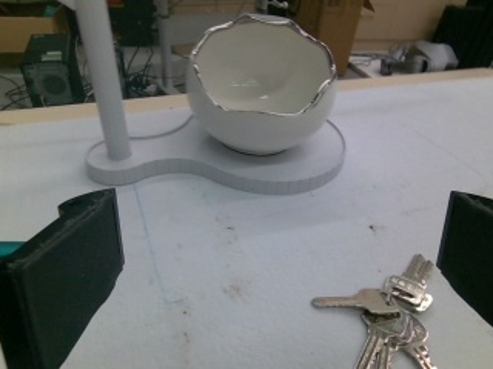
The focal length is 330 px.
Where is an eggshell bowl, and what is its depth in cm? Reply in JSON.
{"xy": [261, 79], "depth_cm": 34.8}
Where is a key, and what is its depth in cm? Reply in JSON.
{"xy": [367, 300], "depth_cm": 21.0}
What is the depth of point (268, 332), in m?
0.192
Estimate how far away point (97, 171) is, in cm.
28.1
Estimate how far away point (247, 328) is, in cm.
19.3
